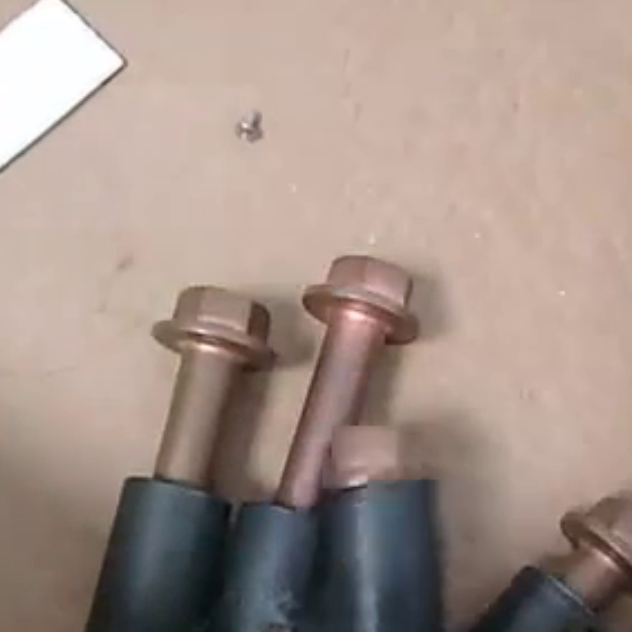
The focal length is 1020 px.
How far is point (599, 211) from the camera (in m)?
0.197
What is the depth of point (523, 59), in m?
0.199
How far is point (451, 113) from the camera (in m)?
0.194
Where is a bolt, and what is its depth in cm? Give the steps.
Location: (216, 332)
Endpoints: (212, 287), (214, 466)
Size in the image = √((214 - 212)² + (466 - 287)²) = 179 px
Physical size ≈ 3.0 cm
Depth = focal length × physical size / size in the image = 1020 × 3.0 / 179 = 17.1 cm
